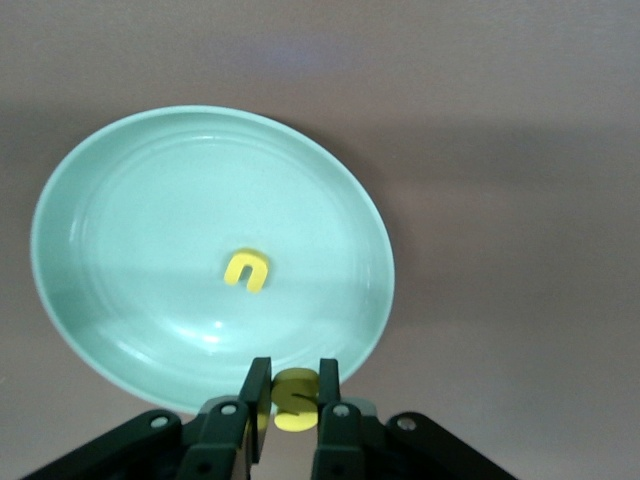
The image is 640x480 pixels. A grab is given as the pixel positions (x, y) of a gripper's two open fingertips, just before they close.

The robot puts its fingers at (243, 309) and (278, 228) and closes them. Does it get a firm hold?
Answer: Yes

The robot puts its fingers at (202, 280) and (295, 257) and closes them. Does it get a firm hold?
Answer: Yes

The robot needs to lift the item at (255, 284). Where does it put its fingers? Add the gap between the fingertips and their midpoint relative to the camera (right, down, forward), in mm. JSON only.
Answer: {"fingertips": [[213, 252], [283, 281]], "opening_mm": 46, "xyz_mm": [-45, 16, 237]}

